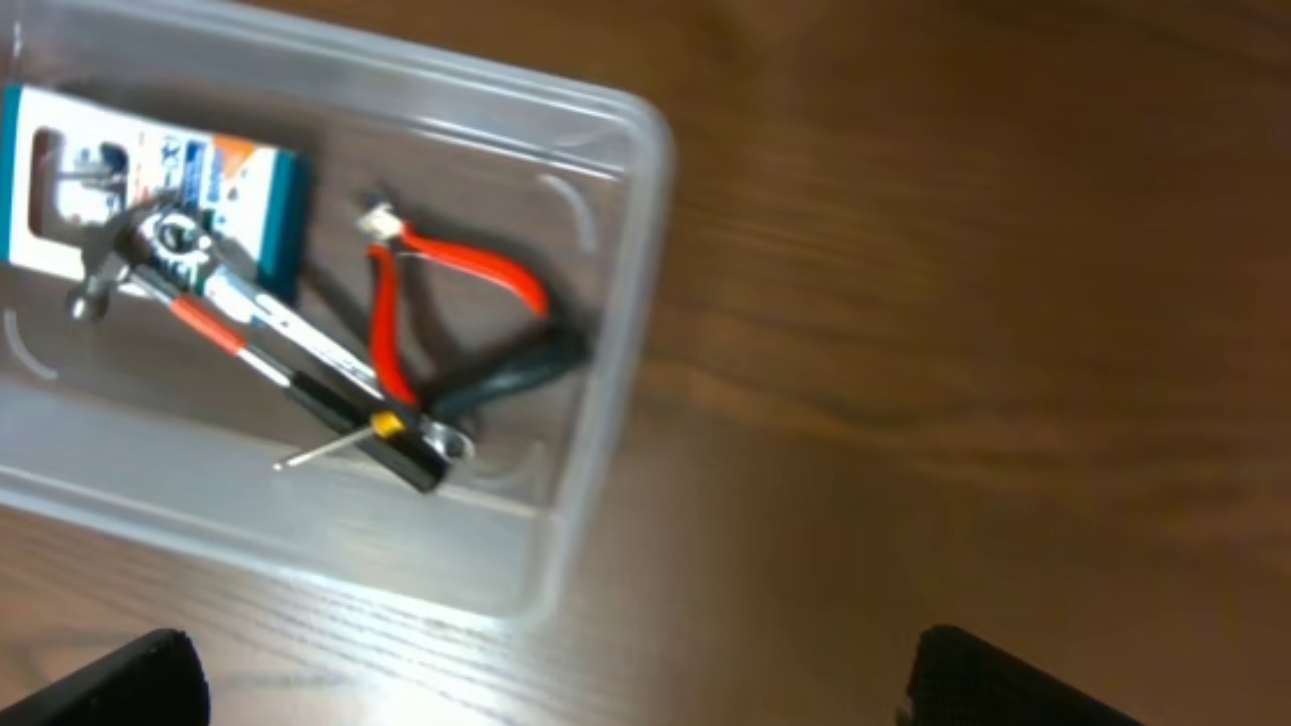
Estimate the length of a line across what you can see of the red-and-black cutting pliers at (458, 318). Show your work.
True size ≈ 7.7 cm
Opposite edges: (416, 409), (490, 252)
Apparent size = √((490 − 416)² + (409 − 252)²) = 174 px
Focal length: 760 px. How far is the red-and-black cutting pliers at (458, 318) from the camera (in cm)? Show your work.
Depth = focal length × true size / apparent size = 760 × 7.7 / 174 = 33.6 cm
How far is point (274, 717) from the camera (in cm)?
39.5
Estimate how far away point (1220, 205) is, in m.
0.309
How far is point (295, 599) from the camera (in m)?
0.382
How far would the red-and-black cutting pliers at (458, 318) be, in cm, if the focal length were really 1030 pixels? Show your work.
Depth = focal length × true size / apparent size = 1030 × 7.7 / 174 = 45.6 cm
